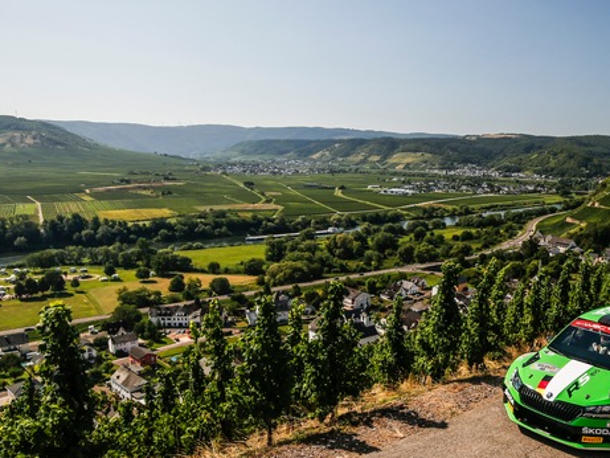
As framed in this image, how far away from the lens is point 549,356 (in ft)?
29.0

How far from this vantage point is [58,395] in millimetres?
7780

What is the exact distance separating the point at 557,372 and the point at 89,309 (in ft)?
272

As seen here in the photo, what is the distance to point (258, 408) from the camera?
9571mm

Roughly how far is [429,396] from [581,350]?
3738 millimetres

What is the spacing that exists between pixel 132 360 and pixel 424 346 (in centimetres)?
5230

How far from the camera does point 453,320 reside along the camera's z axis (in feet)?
45.3

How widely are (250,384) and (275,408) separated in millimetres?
718

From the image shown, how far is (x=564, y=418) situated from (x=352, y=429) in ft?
13.4

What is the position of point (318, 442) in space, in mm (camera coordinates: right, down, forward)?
(292, 4144, 8892)

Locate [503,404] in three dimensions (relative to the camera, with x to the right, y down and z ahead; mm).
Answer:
(4434, 3929, 9715)

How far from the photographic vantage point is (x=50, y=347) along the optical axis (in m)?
7.75

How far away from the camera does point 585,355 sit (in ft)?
27.8

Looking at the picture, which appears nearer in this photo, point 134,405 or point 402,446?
point 402,446

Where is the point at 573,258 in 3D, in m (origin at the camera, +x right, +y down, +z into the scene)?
(12.80, 1.45, 20.45)

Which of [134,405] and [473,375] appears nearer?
[473,375]

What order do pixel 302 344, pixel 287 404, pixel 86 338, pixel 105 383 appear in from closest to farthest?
pixel 287 404 → pixel 302 344 → pixel 105 383 → pixel 86 338

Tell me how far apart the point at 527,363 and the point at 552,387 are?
1.12 m

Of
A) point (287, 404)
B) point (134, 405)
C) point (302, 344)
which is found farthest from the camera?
point (134, 405)

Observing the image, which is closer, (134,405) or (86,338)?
(134,405)

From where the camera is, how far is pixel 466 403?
1018 cm

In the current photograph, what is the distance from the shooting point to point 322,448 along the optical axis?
8.62 meters

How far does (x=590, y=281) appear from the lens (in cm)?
1991
